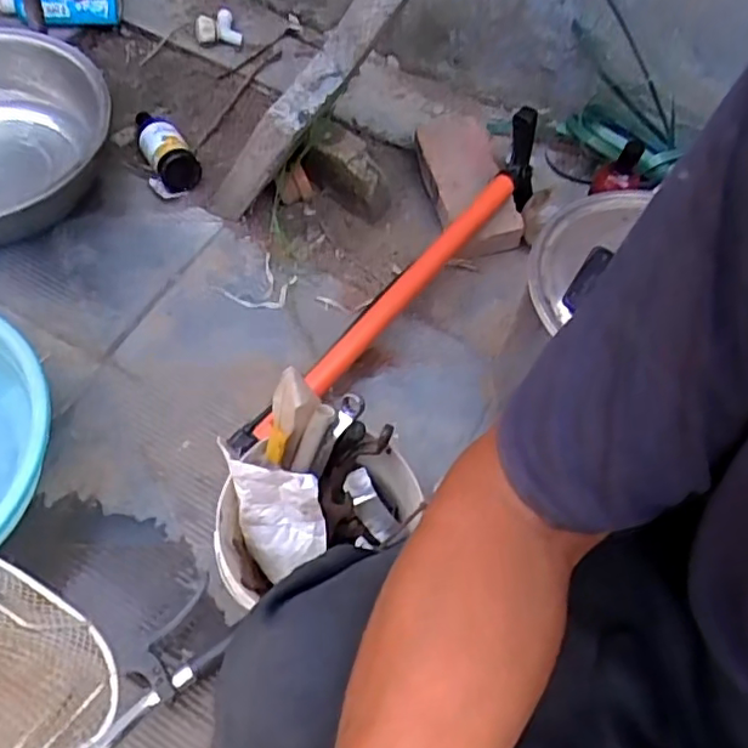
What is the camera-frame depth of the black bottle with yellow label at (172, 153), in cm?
109.7
